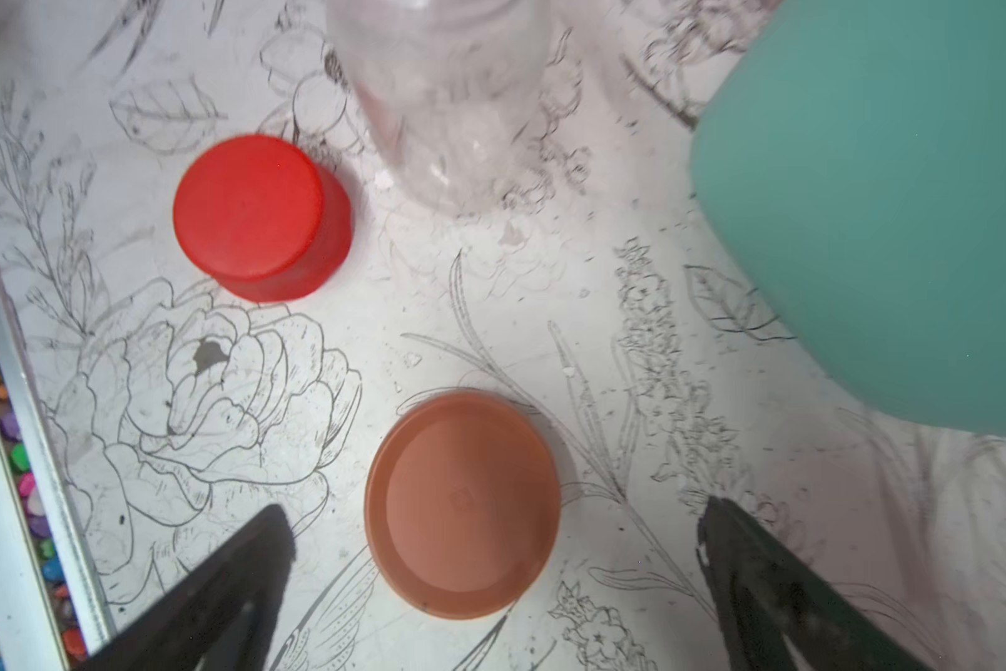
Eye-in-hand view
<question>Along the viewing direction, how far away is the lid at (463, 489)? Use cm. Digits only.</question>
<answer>17.8</answer>
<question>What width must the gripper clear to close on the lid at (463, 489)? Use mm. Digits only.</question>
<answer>80</answer>
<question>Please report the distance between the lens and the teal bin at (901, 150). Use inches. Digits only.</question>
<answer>4.8</answer>
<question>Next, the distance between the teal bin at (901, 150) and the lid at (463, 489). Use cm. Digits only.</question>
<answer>18.5</answer>
